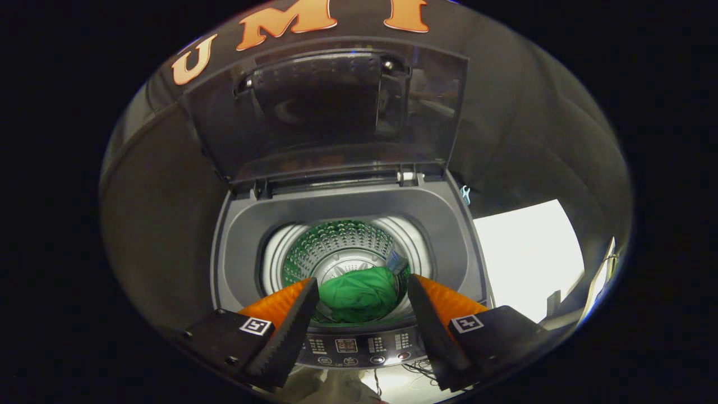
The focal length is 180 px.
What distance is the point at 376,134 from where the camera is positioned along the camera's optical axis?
0.761ft

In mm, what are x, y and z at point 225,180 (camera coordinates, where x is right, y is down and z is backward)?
(-241, -57, -252)

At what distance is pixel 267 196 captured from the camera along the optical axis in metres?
0.27

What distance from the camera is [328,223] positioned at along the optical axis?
31.2 cm

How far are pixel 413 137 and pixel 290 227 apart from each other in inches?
10.42

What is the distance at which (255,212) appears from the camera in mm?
262

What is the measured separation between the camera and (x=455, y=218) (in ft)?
0.79

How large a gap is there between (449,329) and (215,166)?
369 mm

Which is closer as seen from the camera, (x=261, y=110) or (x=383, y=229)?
(x=261, y=110)

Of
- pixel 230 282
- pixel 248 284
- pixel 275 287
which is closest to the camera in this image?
pixel 230 282

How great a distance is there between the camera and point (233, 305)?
17.3cm

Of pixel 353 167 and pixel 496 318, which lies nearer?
pixel 496 318

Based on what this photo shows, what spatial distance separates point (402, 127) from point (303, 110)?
0.13 meters

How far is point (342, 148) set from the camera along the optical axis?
0.25 metres

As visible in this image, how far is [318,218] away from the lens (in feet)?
1.02

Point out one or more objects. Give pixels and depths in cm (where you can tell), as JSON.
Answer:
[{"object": "drum", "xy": [342, 247], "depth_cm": 31.7}, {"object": "top-loading washing machine", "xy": [348, 207], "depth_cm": 29.9}, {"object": "small pale blue clip", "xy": [465, 194]}]

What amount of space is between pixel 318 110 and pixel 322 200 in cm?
15.0

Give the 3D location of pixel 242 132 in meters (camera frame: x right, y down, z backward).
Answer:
(-0.171, -0.125, -0.195)
